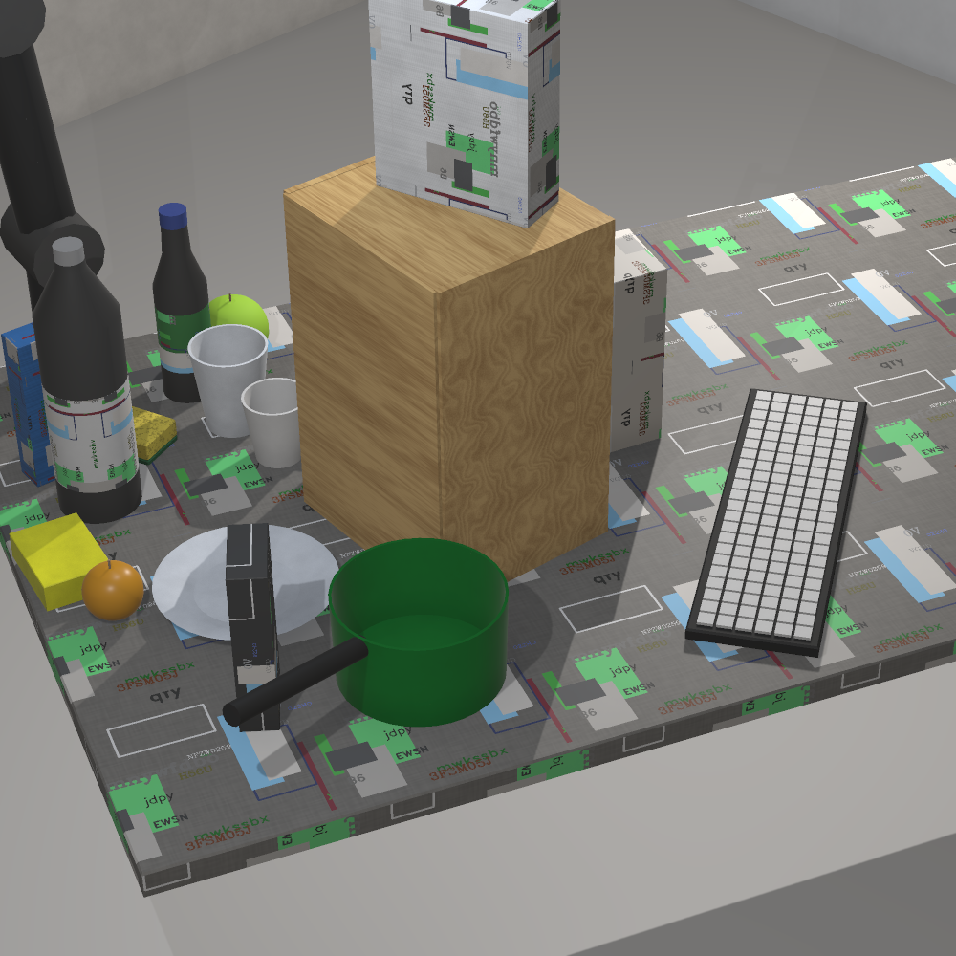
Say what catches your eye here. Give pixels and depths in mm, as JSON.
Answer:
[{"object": "box", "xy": [56, 558], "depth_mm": 2410}]

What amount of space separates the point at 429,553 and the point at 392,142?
0.40 m

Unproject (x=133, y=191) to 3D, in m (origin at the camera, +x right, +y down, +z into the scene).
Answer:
(-0.714, -0.593, 4.968)

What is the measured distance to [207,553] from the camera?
2.45 metres

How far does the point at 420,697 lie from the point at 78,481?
484 mm

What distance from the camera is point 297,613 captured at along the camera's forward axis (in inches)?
93.16

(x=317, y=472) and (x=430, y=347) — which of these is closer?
(x=430, y=347)

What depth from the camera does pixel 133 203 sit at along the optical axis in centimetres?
492.9

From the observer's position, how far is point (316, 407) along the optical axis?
2431 millimetres

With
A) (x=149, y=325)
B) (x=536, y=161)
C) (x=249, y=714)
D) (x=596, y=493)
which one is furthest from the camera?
(x=149, y=325)

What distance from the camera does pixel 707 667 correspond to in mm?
2309

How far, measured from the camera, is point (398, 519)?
2383 mm

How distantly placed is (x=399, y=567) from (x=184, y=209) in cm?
50.5

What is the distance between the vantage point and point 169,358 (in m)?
2.66

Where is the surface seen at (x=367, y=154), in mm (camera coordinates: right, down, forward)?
(-234, -686, 5086)

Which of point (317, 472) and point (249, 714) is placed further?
point (317, 472)

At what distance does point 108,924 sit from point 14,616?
713 millimetres

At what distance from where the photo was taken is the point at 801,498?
250.5cm
